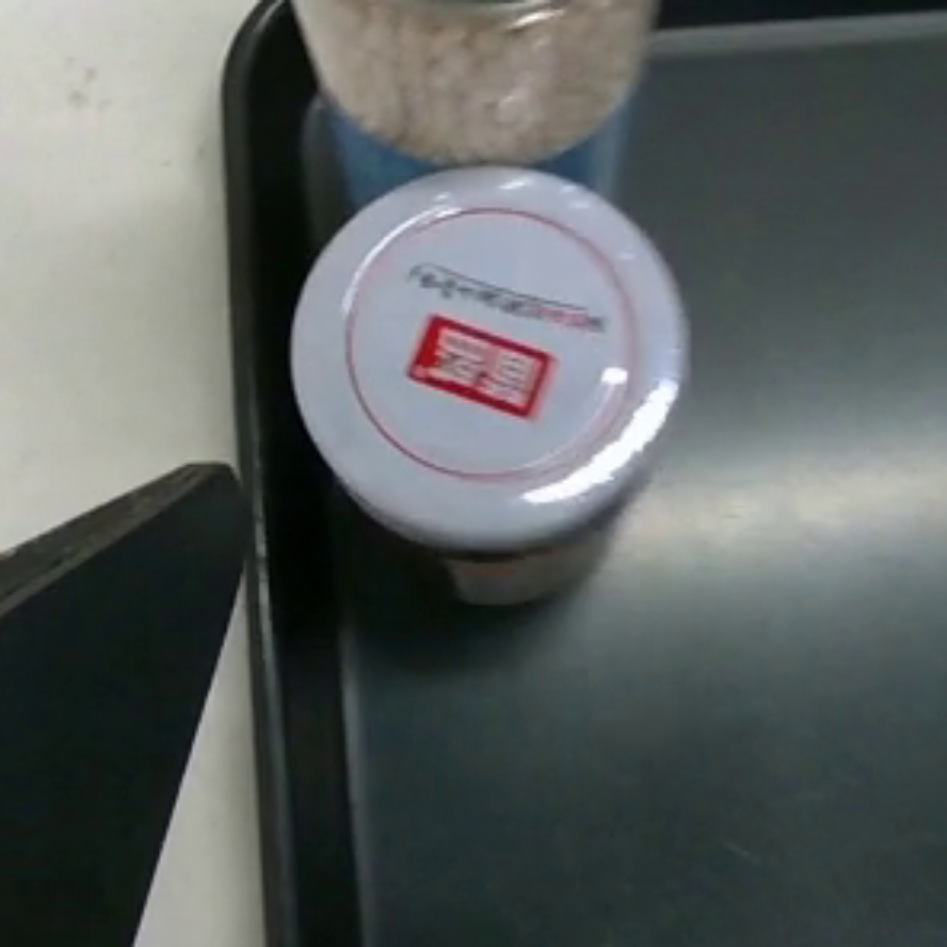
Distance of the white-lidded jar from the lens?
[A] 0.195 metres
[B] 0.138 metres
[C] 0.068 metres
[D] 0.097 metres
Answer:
A
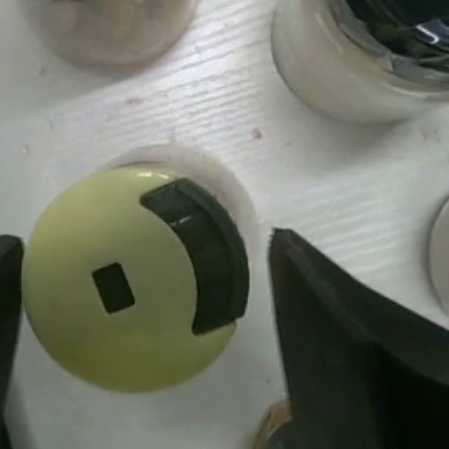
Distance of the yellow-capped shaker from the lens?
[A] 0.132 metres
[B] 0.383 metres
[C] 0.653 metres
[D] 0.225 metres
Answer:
A
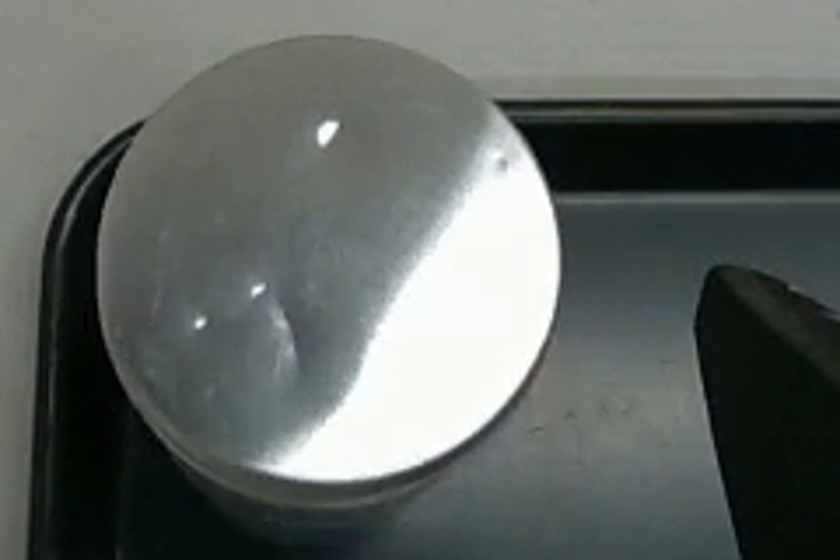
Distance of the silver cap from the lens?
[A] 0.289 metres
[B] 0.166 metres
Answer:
B
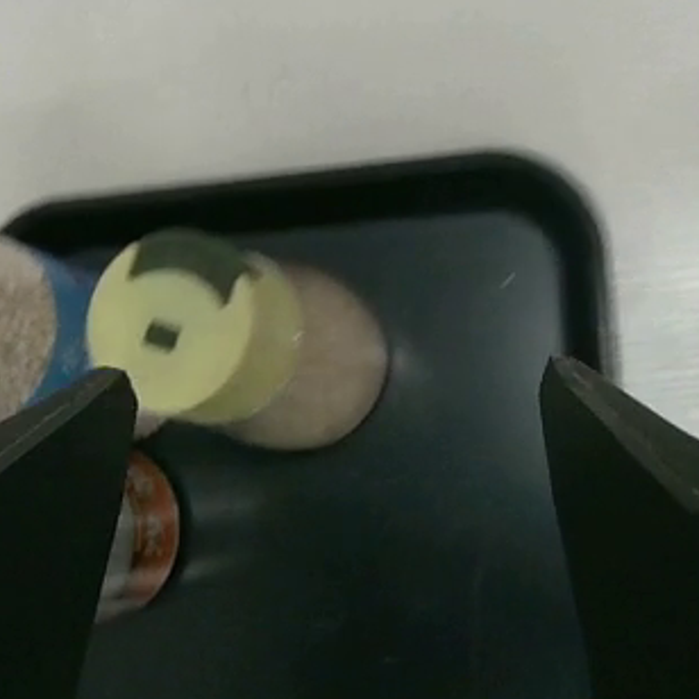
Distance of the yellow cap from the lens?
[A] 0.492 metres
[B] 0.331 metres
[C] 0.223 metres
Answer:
C
